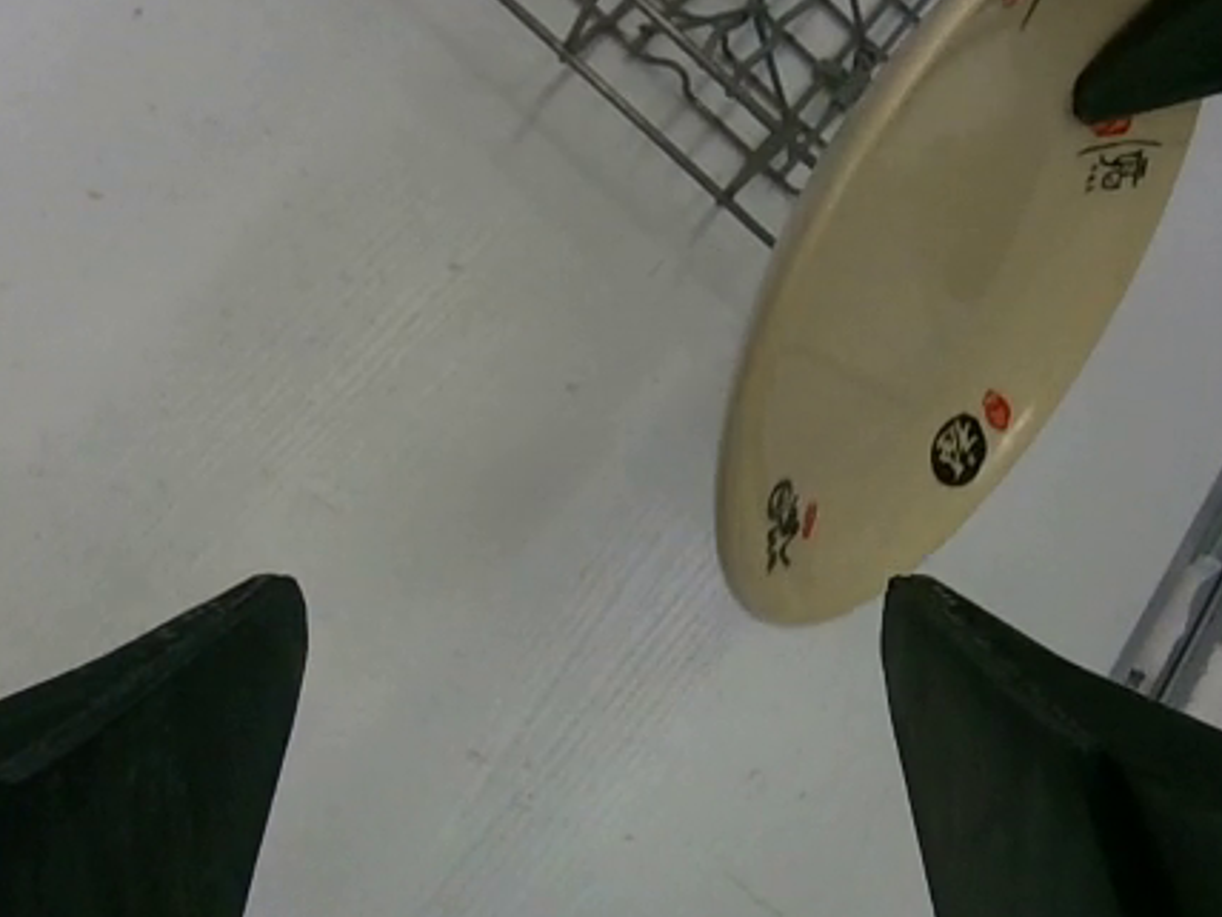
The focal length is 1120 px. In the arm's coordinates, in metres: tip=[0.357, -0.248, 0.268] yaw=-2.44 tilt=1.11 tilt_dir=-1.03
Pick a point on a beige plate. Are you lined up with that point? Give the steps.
Beige plate: pixel (972, 227)
Where the gripper would land, going straight down: (387, 668)
Error right in the image ~ 0.097 m
Error up in the image ~ 0.086 m
Image right, in the arm's axes = (cos(yaw), sin(yaw)) = (cos(-2.44), sin(-2.44)) = (-0.764, -0.645)
Image up, in the arm's axes = (-sin(yaw), cos(yaw)) = (0.645, -0.764)
Move = error right * image right + error up * image up = 0.097 * (-0.764, -0.645) + 0.086 * (0.645, -0.764) = (-0.019, -0.128) m
New position = tip + move = (0.357, -0.248) + (-0.019, -0.128) = (0.338, -0.376) m
Distance to move = sqrt((-0.019)**2 + (-0.128)**2) = 0.129 m
Lined up (within 0.02 m)? 0.129 >= 0.02, so no
